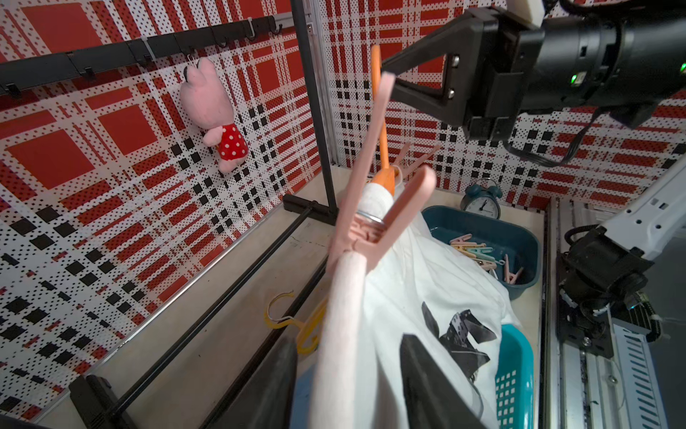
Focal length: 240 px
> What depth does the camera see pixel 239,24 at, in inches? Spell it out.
twenty-one inches
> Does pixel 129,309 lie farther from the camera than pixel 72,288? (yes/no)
yes
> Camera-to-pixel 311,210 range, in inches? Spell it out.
twenty-eight inches
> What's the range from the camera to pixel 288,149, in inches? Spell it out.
thirty-three inches
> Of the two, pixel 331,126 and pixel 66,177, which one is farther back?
pixel 331,126
